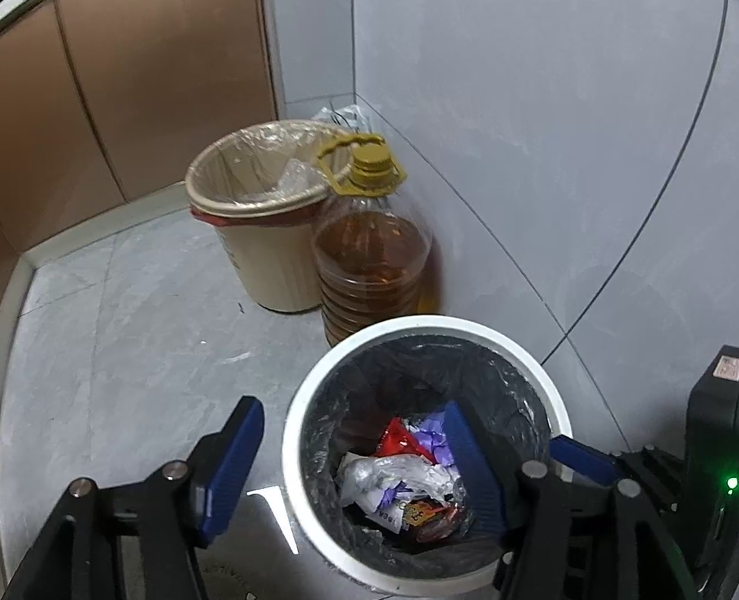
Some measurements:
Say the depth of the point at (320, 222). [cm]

45.3 cm.

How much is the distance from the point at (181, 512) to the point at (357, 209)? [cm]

44.0 cm.

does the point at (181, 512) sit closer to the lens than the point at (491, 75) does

Yes.

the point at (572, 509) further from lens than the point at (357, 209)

No.

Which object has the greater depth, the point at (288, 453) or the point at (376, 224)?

The point at (376, 224).

